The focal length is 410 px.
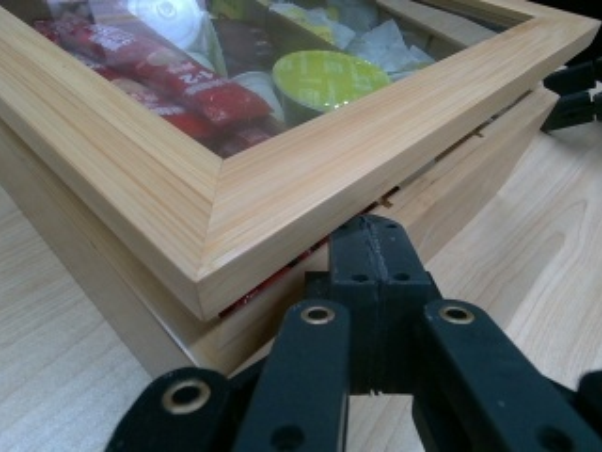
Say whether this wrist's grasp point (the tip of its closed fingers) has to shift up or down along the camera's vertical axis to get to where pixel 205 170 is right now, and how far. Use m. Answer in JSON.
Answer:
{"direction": "up", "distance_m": 0.019}

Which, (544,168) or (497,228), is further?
(544,168)

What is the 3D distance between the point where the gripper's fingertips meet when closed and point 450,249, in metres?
0.137

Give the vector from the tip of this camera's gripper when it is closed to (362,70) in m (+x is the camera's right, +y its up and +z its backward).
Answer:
(0.012, 0.077, -0.069)

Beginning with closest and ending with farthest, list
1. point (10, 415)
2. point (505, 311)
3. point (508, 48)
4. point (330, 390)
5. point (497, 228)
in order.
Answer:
point (330, 390)
point (10, 415)
point (508, 48)
point (505, 311)
point (497, 228)

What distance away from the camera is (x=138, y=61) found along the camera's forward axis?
0.571 feet

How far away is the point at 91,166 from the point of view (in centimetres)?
8.2

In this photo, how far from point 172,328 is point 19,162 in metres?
0.099

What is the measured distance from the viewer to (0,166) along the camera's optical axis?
0.187 m

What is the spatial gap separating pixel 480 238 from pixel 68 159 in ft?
0.725

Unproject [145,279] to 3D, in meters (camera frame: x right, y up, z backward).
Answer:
(-0.035, -0.012, -0.094)

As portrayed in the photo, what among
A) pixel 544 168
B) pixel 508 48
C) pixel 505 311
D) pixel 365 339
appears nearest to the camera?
pixel 365 339

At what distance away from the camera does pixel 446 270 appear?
0.220 meters

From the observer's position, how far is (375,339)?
0.256 ft

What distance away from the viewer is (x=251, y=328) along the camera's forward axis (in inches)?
3.65

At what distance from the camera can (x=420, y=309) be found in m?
0.075

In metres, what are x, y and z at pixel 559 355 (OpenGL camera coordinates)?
(0.127, -0.064, -0.193)

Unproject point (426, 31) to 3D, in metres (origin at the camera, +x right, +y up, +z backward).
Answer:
(0.072, 0.111, -0.229)

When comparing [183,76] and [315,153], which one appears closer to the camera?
[315,153]

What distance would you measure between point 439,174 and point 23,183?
0.163m

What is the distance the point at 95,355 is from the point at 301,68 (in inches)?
5.72

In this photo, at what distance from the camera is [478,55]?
163 millimetres

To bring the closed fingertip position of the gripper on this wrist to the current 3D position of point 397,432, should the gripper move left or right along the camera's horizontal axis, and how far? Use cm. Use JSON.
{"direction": "right", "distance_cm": 2.3}

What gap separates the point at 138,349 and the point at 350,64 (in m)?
0.146

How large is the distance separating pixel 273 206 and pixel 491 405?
0.162ft

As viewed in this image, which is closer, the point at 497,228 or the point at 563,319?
the point at 563,319

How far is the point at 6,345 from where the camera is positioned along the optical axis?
6.47 inches
